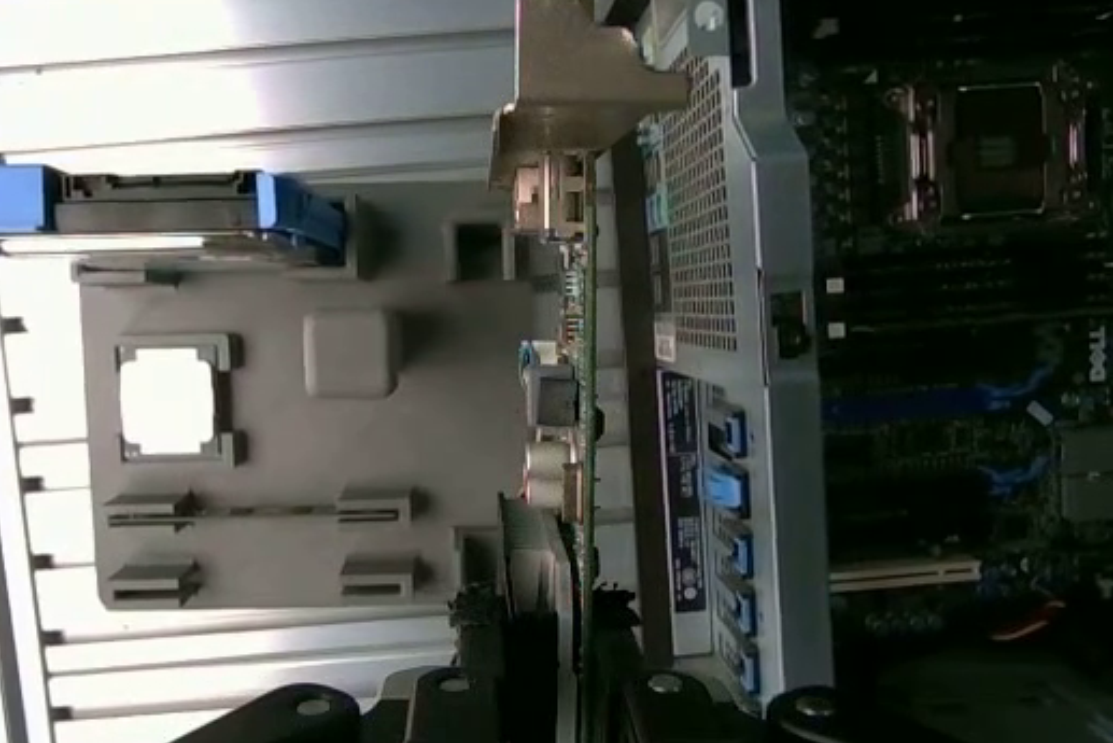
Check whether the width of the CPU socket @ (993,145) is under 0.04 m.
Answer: no
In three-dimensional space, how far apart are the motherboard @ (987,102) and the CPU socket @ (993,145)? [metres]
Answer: about 0.020 m
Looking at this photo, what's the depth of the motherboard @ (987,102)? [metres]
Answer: about 0.391 m
